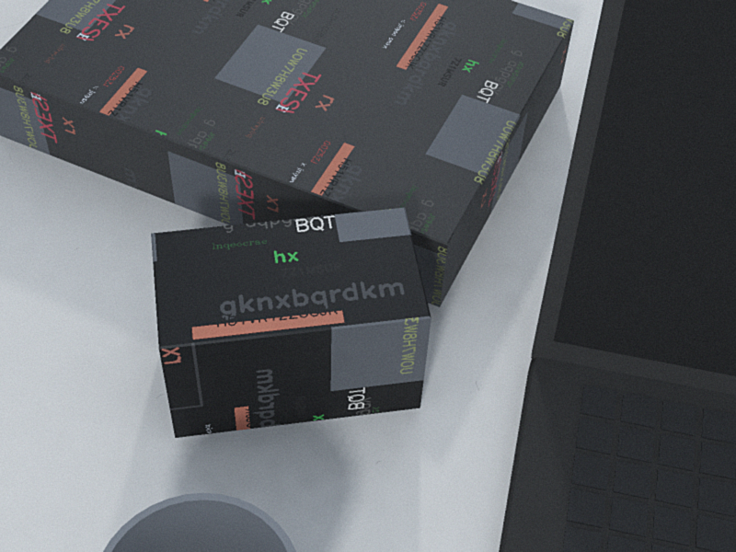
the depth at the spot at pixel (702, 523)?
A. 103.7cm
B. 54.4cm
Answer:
B
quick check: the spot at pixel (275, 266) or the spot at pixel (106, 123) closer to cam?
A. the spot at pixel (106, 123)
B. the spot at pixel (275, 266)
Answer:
B
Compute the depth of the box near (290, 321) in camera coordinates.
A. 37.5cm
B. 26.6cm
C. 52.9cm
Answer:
C
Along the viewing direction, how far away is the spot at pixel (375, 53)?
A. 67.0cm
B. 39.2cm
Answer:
A
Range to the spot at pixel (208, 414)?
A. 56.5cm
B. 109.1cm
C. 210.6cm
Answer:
A
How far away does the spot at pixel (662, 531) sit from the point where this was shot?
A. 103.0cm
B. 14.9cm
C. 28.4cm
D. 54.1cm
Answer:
D
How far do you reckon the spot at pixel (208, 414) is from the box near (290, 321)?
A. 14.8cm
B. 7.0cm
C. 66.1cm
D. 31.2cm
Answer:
B
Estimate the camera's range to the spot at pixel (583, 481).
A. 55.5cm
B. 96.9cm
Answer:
A
